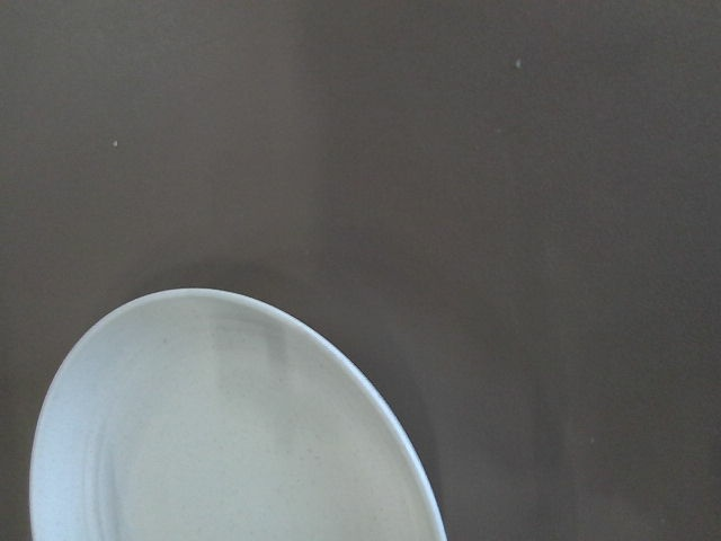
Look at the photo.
Of the two, the spot at (x=142, y=123) and the spot at (x=579, y=414), which one is farther back? Answer in a sentence. Answer: Comparing the spot at (x=579, y=414) and the spot at (x=142, y=123), the more distant object is the spot at (x=142, y=123).
The spot at (x=652, y=292) or the spot at (x=52, y=434), farther from camera? Answer in a sentence. Answer: Comparing the spot at (x=652, y=292) with the spot at (x=52, y=434), the object at greater depth is the spot at (x=52, y=434).
how far away is the spot at (x=321, y=206) from the camera in this shot
Answer in a sentence. Answer: Measured from the camera, the spot at (x=321, y=206) is 204 millimetres away.
Depth to the spot at (x=292, y=525), please. Answer in a sentence. Answer: Looking through the camera, the spot at (x=292, y=525) is about 207 millimetres away.
Can you tell how far the spot at (x=270, y=457) is from the camera? Answer in a sentence. Answer: From the lens, the spot at (x=270, y=457) is about 210 millimetres away.
